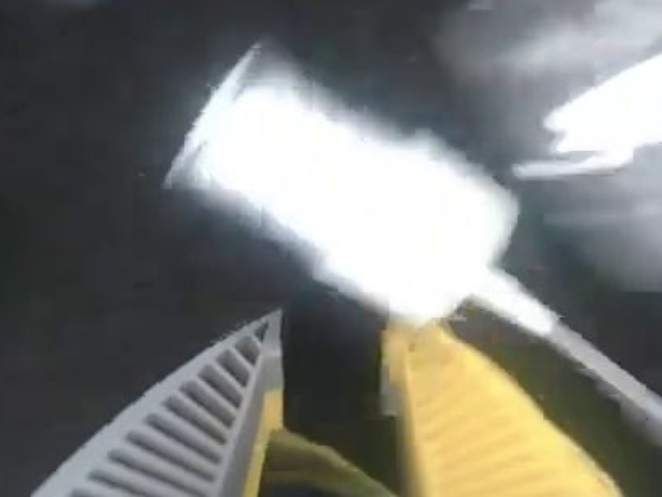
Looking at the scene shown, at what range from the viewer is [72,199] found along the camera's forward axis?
0.123 meters

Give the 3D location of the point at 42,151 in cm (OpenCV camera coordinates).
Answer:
(-4.6, -1.6, 12.0)

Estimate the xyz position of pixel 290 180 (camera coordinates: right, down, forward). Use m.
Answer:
(-0.007, -0.012, 0.123)

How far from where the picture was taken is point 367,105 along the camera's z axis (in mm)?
118

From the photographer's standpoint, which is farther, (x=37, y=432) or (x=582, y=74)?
(x=37, y=432)

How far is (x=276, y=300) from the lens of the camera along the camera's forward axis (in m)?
0.132

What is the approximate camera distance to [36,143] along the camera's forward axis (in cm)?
11.9

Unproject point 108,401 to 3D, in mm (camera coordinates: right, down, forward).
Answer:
(-42, 29, 141)

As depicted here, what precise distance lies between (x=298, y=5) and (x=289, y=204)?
0.107 feet

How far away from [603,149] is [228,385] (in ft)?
0.239

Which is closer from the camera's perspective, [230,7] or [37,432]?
[230,7]

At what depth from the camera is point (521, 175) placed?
0.404ft

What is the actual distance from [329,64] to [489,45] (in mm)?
26

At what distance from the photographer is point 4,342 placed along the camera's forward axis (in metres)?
0.134

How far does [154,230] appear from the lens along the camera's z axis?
126mm

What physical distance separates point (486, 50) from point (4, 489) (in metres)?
0.123

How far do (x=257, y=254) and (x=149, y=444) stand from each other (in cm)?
4.0

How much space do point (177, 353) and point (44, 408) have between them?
28mm

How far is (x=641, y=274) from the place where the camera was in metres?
0.132

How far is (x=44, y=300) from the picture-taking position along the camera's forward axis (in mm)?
131
